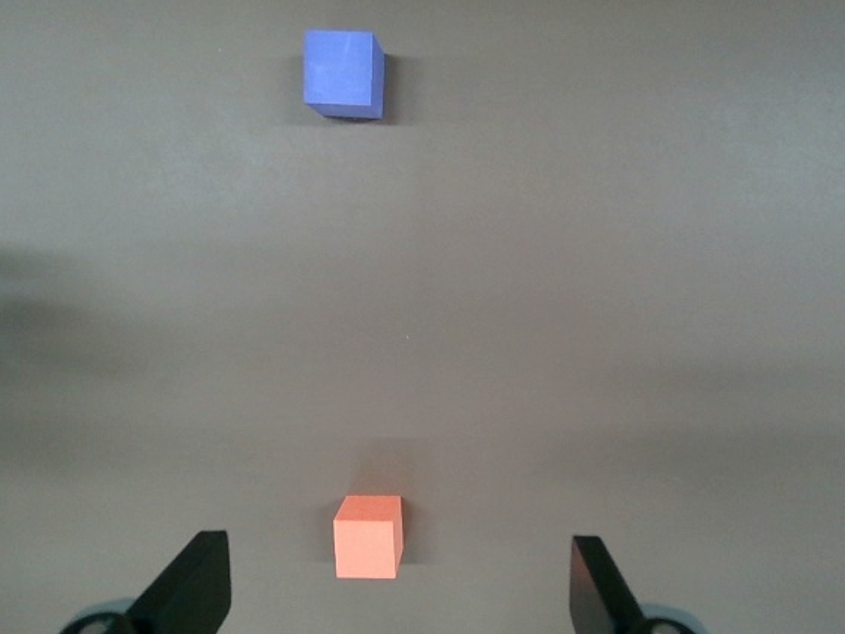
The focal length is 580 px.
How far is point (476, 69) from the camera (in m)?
0.546
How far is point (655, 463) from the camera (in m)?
0.611
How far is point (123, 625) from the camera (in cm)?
11.1
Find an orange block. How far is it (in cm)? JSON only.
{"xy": [366, 537], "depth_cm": 58.2}
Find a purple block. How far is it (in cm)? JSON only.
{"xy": [345, 74], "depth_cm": 49.6}
